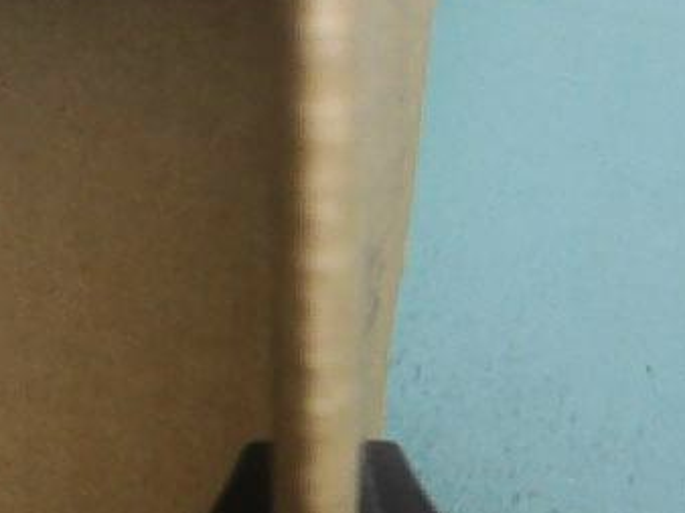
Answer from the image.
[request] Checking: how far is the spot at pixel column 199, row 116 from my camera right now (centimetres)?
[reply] 17.2
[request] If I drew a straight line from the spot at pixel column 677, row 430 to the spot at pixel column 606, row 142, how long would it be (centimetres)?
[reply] 12.3
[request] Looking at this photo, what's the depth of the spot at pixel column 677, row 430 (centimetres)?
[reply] 37.0
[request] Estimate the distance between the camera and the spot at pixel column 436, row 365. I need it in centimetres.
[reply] 38.1
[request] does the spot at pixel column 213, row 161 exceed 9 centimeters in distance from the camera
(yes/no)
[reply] yes
